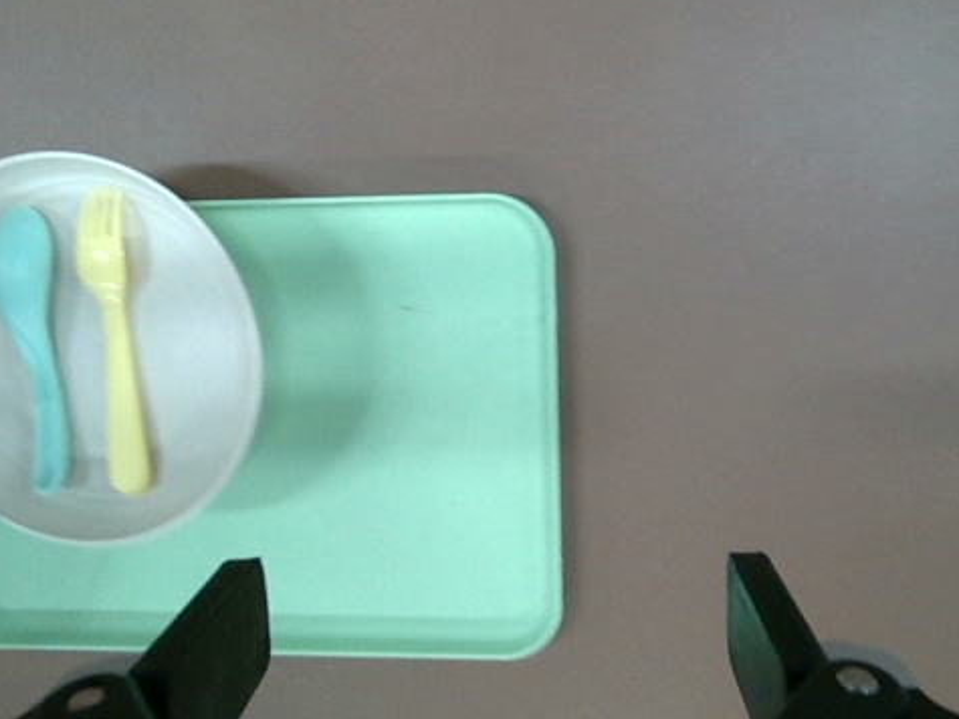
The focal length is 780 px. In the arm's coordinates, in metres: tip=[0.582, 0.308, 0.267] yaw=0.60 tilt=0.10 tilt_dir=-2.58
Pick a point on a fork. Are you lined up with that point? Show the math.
Fork: pixel (97, 253)
Going straight down, the gripper lands at: (573, 341)
Offset right in the image ≈ -0.251 m
Offset up in the image ≈ 0.051 m
Image right, in the arm's axes = (cos(yaw), sin(yaw)) = (cos(0.60), sin(0.60)) = (0.825, 0.565)
Image up, in the arm's axes = (-sin(yaw), cos(yaw)) = (-0.565, 0.825)
Move = offset right × image right + offset up × image up = -0.251 × (0.825, 0.565) + 0.051 × (-0.565, 0.825) = (-0.236, -0.100) m
New position = tip + move = (0.582, 0.308) + (-0.236, -0.100) = (0.346, 0.208) m
Length of the move = √((-0.236)² + (-0.100)²) = 0.256 m
Lined up (within 0.02 m)? 0.256 ≥ 0.02, so no
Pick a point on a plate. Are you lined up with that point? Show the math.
Plate: pixel (196, 344)
Going straight down, the gripper lands at: (573, 341)
Offset right in the image ≈ -0.208 m
Offset up in the image ≈ -0.001 m
Image right, in the arm's axes = (cos(yaw), sin(yaw)) = (cos(0.60), sin(0.60)) = (0.825, 0.565)
Image up, in the arm's axes = (-sin(yaw), cos(yaw)) = (-0.565, 0.825)
Move = offset right × image right + offset up × image up = -0.208 × (0.825, 0.565) + (-0.001) × (-0.565, 0.825) = (-0.171, -0.118) m
New position = tip + move = (0.582, 0.308) + (-0.171, -0.118) = (0.411, 0.190) m
Length of the move = √((-0.171)² + (-0.118)²) = 0.208 m
Lined up (within 0.02 m)? 0.208 ≥ 0.02, so no
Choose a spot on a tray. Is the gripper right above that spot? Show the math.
Tray: pixel (394, 489)
Going straight down, the gripper lands at: (573, 341)
Offset right in the image ≈ -0.102 m
Offset up in the image ≈ -0.085 m
Image right, in the arm's axes = (cos(yaw), sin(yaw)) = (cos(0.60), sin(0.60)) = (0.825, 0.565)
Image up, in the arm's axes = (-sin(yaw), cos(yaw)) = (-0.565, 0.825)
Move = offset right × image right + offset up × image up = -0.102 × (0.825, 0.565) + (-0.085) × (-0.565, 0.825) = (-0.036, -0.128) m
New position = tip + move = (0.582, 0.308) + (-0.036, -0.128) = (0.546, 0.180) m
Length of the move = √((-0.036)² + (-0.128)²) = 0.133 m
Lined up (within 0.02 m)? 0.133 ≥ 0.02, so no
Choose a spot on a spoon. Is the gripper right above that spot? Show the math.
Spoon: pixel (17, 251)
Going straight down, the gripper lands at: (573, 341)
Offset right in the image ≈ -0.290 m
Offset up in the image ≈ 0.053 m
Image right, in the arm's axes = (cos(yaw), sin(yaw)) = (cos(0.60), sin(0.60)) = (0.825, 0.565)
Image up, in the arm's axes = (-sin(yaw), cos(yaw)) = (-0.565, 0.825)
Move = offset right × image right + offset up × image up = -0.290 × (0.825, 0.565) + 0.053 × (-0.565, 0.825) = (-0.269, -0.120) m
New position = tip + move = (0.582, 0.308) + (-0.269, -0.120) = (0.313, 0.188) m
Length of the move = √((-0.269)² + (-0.120)²) = 0.295 m
Lined up (within 0.02 m)? 0.295 ≥ 0.02, so no
